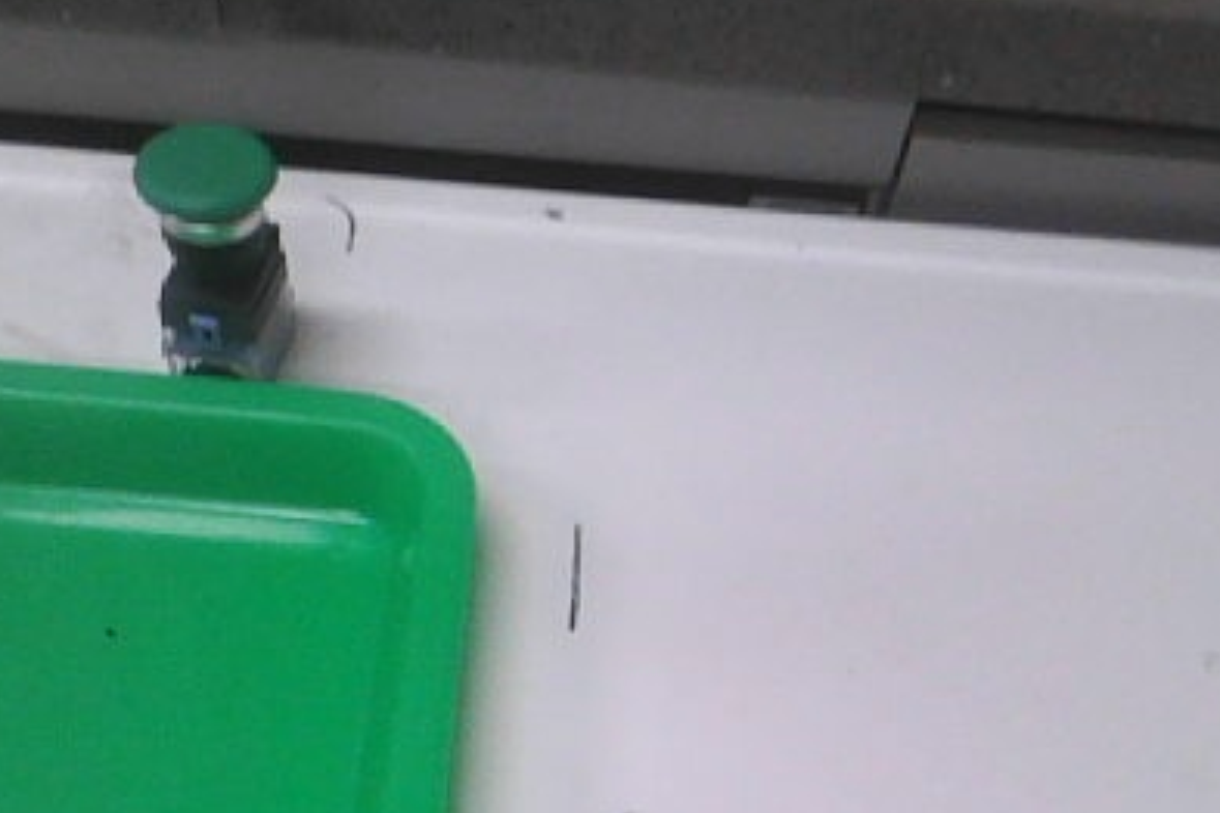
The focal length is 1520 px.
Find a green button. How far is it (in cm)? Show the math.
Pixel: (206, 172)
Edges: (135, 173), (274, 173)
Size in pixels = 274 − 135 = 139 px
Actual size ≈ 3.6 cm
Distance from the camera = focal length × actual size ÷ size in pixels = 1520 × 3.6 ÷ 139 = 39.4 cm
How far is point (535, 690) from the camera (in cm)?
40.9
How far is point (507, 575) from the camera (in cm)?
43.1
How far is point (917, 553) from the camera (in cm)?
44.8
